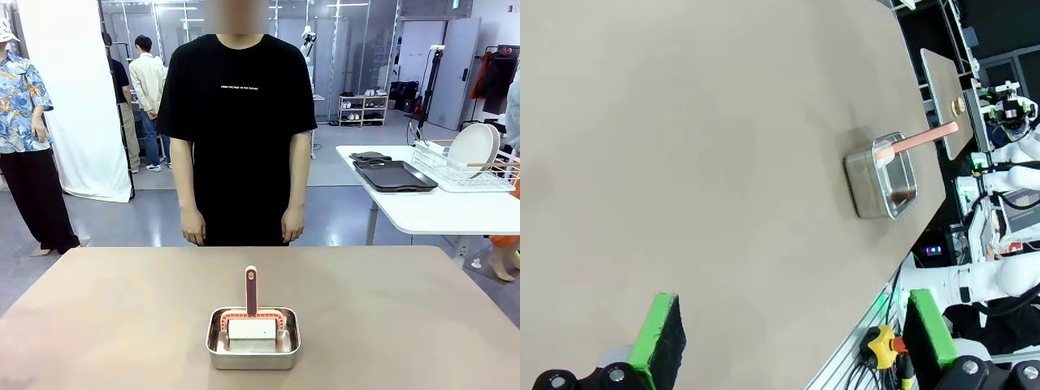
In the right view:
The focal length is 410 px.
quick check: the counter at pixel 656,116 or the surface at 602,141 closer to cam? the surface at 602,141
Am I right that the surface at 941,191 is closer to the camera than the surface at 789,198, or not? Yes or no? no
Is it the surface at 703,340 or the surface at 815,110 that's closer to the camera? the surface at 703,340
Give me the range from the camera to the surface at 675,244. 0.333 m
please estimate depth for the surface at 671,122 0.353 m
How far apart, point to point, are the counter at pixel 656,116 and the surface at 675,244? 0.113 m
